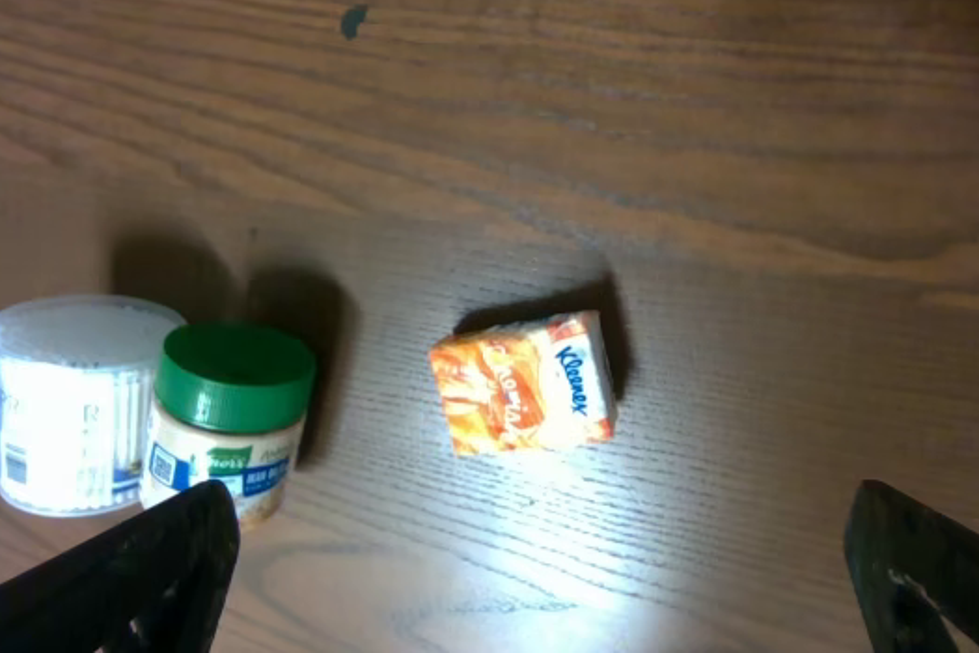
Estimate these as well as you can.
> To touch the orange packet seen at column 524, row 383 and then the green-lidded jar seen at column 234, row 381, should the gripper travel to the left or right?
Left
> Were the wrist camera rolled upside down about its lens axis, would the orange packet seen at column 524, row 383 show up to the right or left of the green-lidded jar seen at column 234, row 381?
Left
